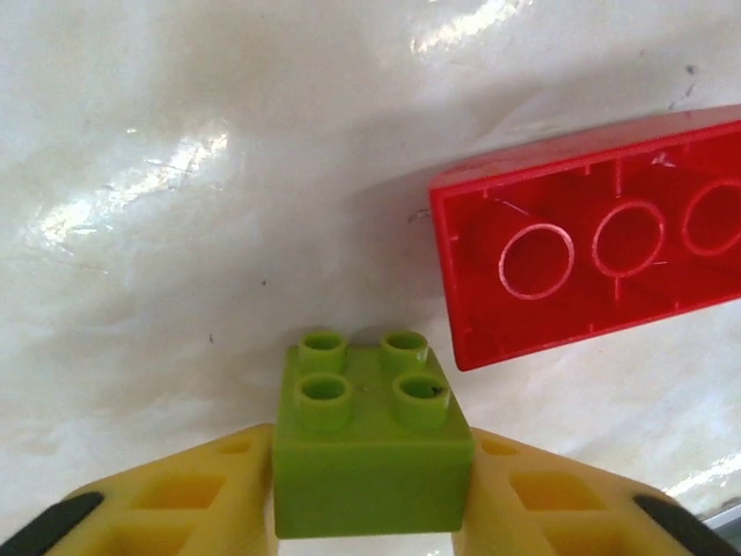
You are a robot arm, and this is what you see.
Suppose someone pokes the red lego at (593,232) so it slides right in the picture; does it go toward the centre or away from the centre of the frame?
Away from the centre.
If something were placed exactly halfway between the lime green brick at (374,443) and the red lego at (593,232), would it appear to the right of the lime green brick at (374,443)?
Yes.
